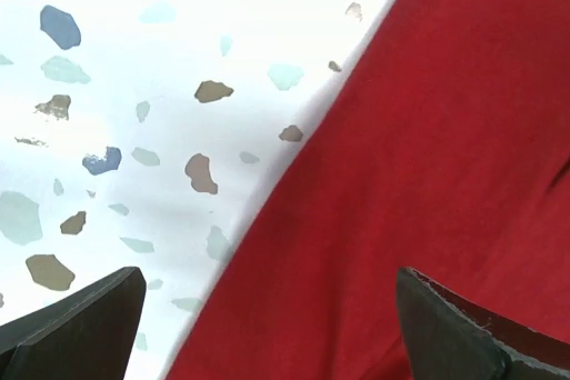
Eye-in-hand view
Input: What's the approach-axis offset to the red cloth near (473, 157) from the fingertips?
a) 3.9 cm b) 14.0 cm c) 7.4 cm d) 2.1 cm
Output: c
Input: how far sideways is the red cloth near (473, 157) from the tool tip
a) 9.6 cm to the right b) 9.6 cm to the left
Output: a
